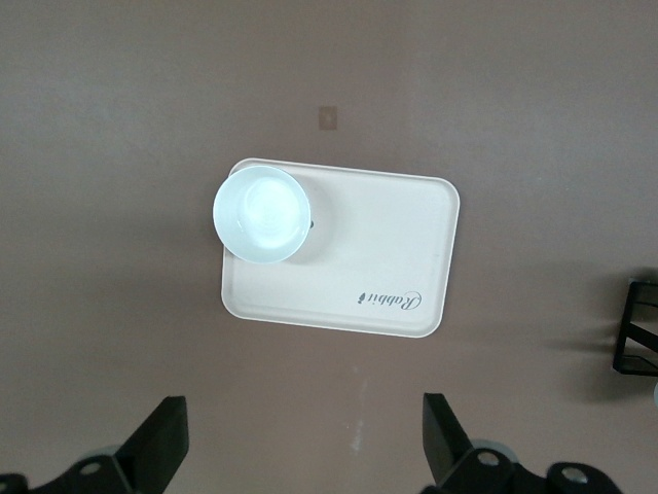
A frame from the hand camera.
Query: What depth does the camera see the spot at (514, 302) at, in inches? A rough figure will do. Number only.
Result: 22
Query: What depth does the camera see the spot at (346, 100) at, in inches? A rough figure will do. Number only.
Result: 20
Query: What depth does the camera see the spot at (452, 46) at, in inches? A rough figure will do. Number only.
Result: 20
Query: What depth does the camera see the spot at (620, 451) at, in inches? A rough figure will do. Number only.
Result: 23
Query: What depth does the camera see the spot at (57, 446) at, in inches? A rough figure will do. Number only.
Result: 24
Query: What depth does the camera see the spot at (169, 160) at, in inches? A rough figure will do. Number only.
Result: 21
